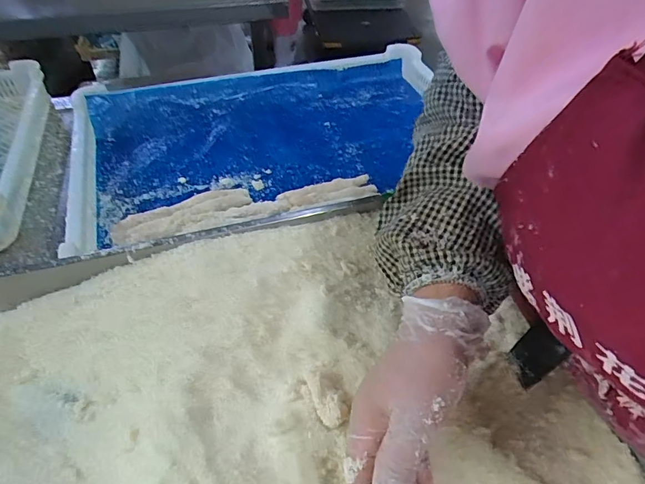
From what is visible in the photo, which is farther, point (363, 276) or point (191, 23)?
point (191, 23)

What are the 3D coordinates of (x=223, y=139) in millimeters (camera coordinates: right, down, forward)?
(-154, -160, 679)

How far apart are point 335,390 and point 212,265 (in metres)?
0.173

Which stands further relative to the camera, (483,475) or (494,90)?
(483,475)

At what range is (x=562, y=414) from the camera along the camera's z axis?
36.4cm

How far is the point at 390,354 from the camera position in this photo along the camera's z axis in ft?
0.934

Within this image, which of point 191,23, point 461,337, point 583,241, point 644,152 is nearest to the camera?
point 644,152

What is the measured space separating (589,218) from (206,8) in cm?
98.7

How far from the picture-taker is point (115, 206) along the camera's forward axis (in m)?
0.577

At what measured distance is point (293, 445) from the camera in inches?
13.96

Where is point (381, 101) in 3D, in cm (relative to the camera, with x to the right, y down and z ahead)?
(10.7, -25.4, 78.9)

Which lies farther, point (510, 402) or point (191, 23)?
point (191, 23)

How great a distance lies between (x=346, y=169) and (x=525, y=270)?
42.2 centimetres

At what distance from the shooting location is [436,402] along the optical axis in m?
0.256

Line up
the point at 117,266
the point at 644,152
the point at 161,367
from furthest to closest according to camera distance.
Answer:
the point at 117,266
the point at 161,367
the point at 644,152

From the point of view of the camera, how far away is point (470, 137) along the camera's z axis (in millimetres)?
315

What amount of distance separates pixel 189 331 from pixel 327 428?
0.503ft

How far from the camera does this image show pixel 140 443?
1.188 feet

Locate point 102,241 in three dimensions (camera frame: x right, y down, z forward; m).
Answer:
(-0.270, -0.001, 0.534)

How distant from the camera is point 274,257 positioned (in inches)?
17.80

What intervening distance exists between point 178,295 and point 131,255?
0.065m

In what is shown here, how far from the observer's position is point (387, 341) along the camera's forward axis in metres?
0.404

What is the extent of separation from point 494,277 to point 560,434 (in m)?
0.169
